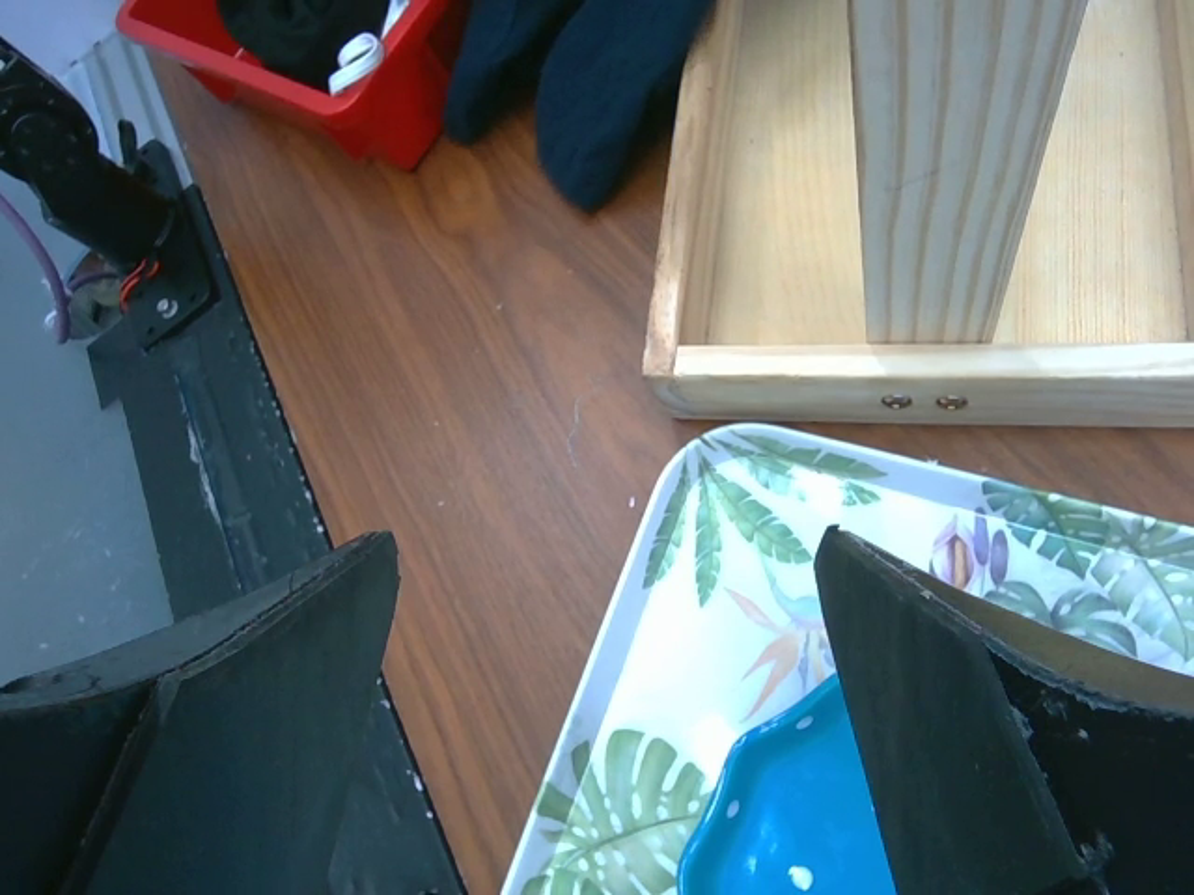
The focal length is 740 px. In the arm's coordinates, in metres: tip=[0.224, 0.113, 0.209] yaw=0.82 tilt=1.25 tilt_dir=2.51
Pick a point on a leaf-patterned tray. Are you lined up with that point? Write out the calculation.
Leaf-patterned tray: at (711, 642)
Going straight down, the gripper lands at: (760, 645)
Gap right in the picture: about -0.021 m
Gap up in the picture: about 0.002 m
Picture right, in the arm's axes = (cos(yaw), sin(yaw)) = (cos(0.82), sin(0.82)) = (0.682, 0.731)
Picture up, in the arm's axes = (-sin(yaw), cos(yaw)) = (-0.731, 0.682)
Move = gap right * picture right + gap up * picture up = -0.021 * (0.682, 0.731) + 0.002 * (-0.731, 0.682) = (-0.016, -0.014) m
New position = tip + move = (0.224, 0.113) + (-0.016, -0.014) = (0.208, 0.099) m
Distance to move = sqrt((-0.016)^2 + (-0.014)^2) = 0.021 m
Lined up (within 0.02 m)? 0.021 >= 0.02, so no
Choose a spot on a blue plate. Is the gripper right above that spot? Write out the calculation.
Blue plate: at (790, 825)
Going straight down, the gripper lands at: (760, 645)
Gap right in the picture: about 0.009 m
Gap up in the picture: about -0.070 m
Picture right, in the arm's axes = (cos(yaw), sin(yaw)) = (cos(0.82), sin(0.82)) = (0.682, 0.731)
Picture up, in the arm's axes = (-sin(yaw), cos(yaw)) = (-0.731, 0.682)
Move = gap right * picture right + gap up * picture up = 0.009 * (0.682, 0.731) + (-0.070) * (-0.731, 0.682) = (0.057, -0.041) m
New position = tip + move = (0.224, 0.113) + (0.057, -0.041) = (0.281, 0.072) m
Distance to move = sqrt(0.057^2 + (-0.041)^2) = 0.070 m
Lined up (within 0.02 m)? 0.070 >= 0.02, so no
